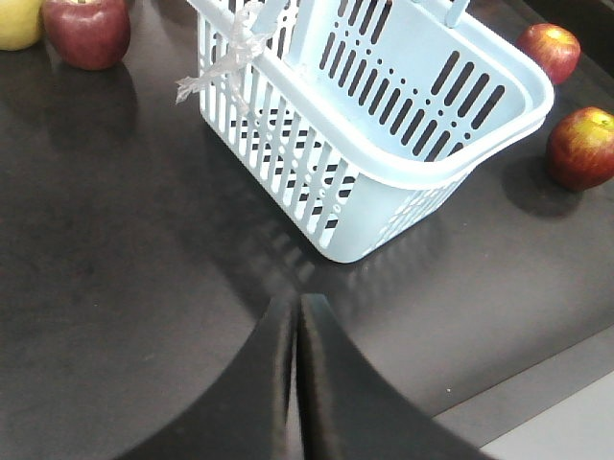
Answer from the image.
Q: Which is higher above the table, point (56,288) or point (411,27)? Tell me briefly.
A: The one that's higher is point (411,27).
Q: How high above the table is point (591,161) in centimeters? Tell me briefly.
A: Relative to the table, the height of point (591,161) is 4.4 cm.
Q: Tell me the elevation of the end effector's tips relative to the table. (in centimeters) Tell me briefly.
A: To bring its tips level with the table, the hand must descend 21.5 cm.
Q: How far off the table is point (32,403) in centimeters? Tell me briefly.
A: Relative to the table, the height of point (32,403) is 0.0 cm.
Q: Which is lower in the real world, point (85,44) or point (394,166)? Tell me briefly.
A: Of point (85,44) and point (394,166), point (85,44) is lower.
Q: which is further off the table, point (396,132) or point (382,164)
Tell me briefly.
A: The one that's higher is point (382,164).
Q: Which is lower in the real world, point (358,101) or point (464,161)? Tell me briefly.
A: The one that's lower is point (358,101).
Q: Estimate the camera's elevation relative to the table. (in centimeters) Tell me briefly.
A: The lens's height over the table is 32.6 cm.
